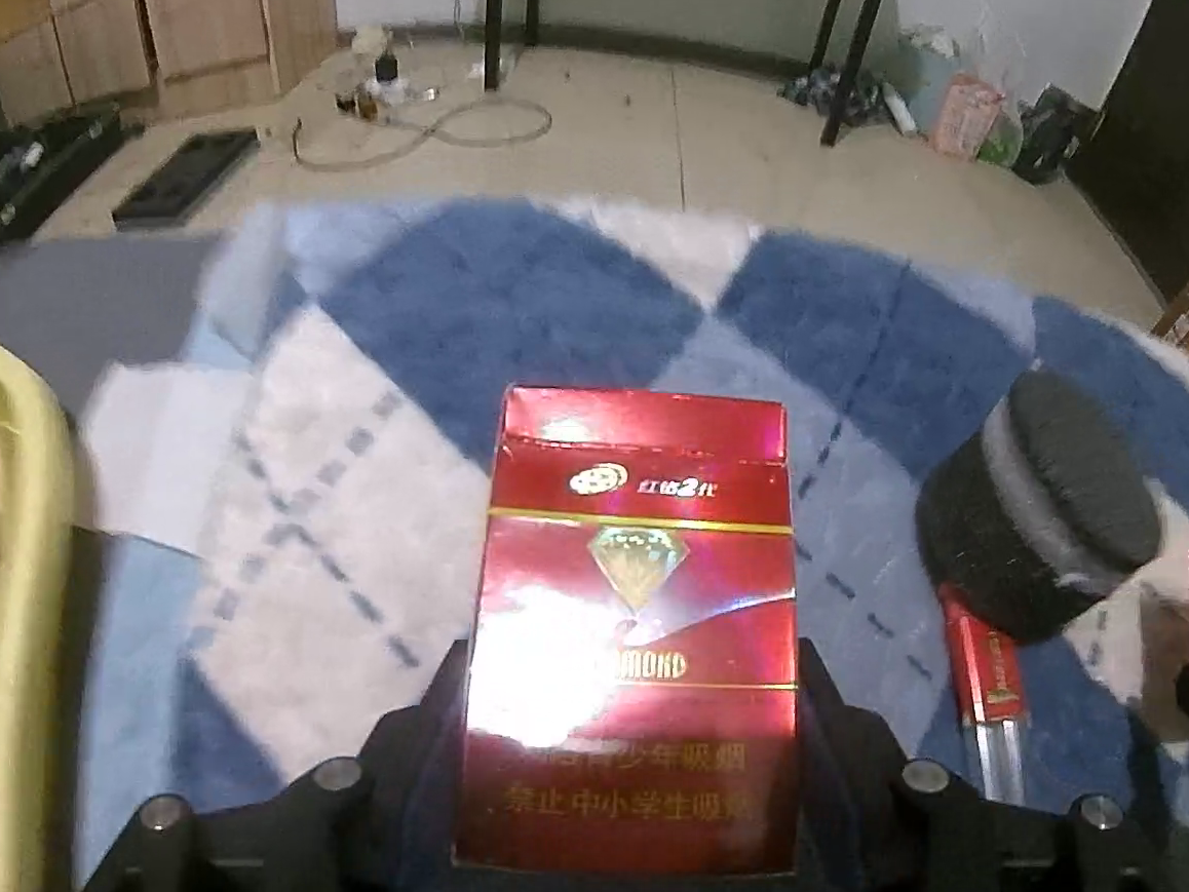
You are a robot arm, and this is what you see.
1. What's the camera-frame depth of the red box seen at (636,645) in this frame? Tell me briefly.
About 99 mm.
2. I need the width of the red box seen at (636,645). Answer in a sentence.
I'd say 52 mm.
